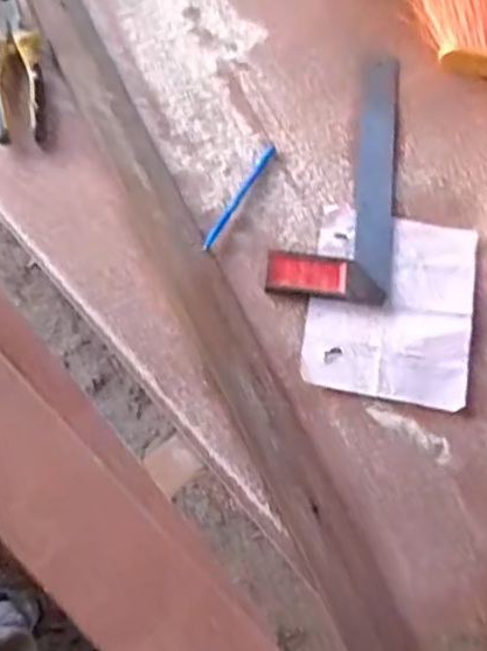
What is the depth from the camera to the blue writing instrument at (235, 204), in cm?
69.2
